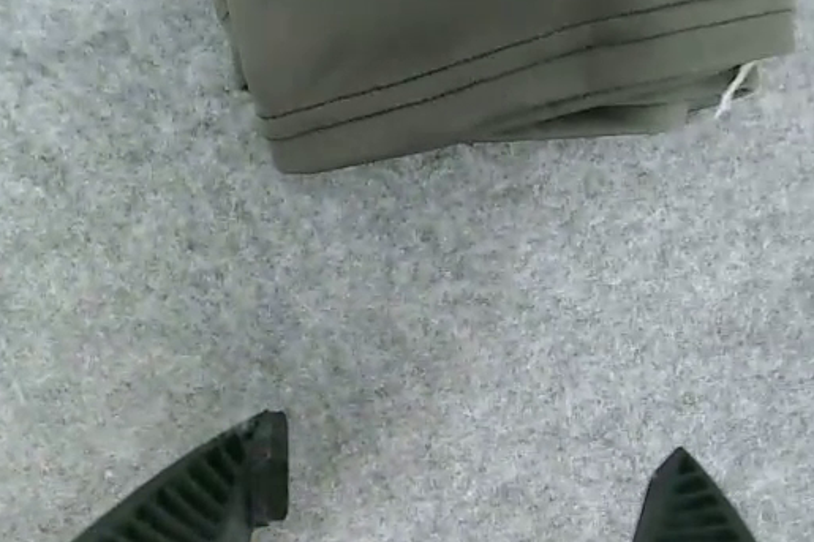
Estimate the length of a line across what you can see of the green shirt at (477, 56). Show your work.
Real size ≈ 14.0 cm
Endpoints: (234, 56), (775, 56)
Size in the image = 775 - 234 = 541 px
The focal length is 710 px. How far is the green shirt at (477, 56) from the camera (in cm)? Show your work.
Distance from the camera = focal length * real size / size in the image = 710 * 14.0 / 541 = 18.4 cm
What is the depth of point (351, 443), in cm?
25.2
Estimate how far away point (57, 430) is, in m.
0.25
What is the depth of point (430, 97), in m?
0.20
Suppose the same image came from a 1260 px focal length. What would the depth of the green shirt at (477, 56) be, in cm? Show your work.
Distance from the camera = focal length * real size / size in the image = 1260 * 14.0 / 541 = 32.6 cm
